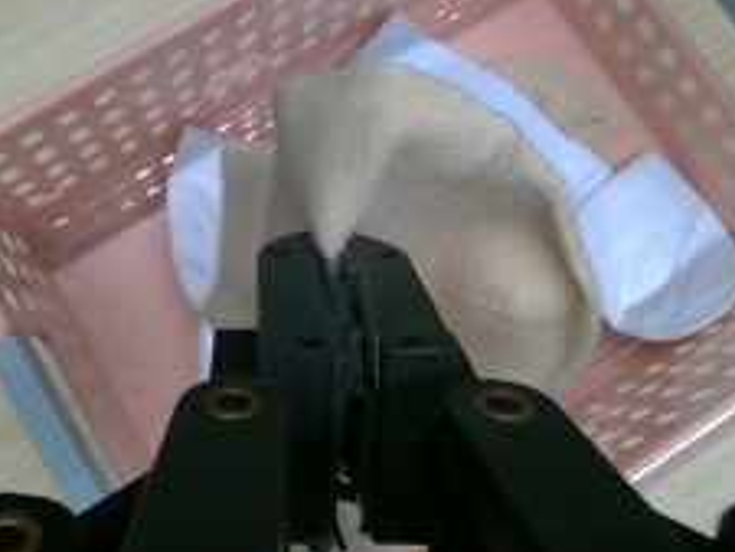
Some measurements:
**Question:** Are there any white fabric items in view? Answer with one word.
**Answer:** Yes

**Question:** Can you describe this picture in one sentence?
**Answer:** A black gripper is pinching a beige piece of knitted fabric that looks like a sock, above a pink plastic basket holding more white and beige fabric items.

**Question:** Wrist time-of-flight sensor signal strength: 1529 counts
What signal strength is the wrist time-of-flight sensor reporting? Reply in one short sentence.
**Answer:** The sensor reports a signal strength of 1529 counts.

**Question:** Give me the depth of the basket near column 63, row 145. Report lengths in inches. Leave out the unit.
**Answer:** 10

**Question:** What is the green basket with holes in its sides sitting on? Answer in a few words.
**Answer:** The basket is pink; it's on a pale surface.

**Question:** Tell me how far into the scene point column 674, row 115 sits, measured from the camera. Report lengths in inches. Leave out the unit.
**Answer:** 13

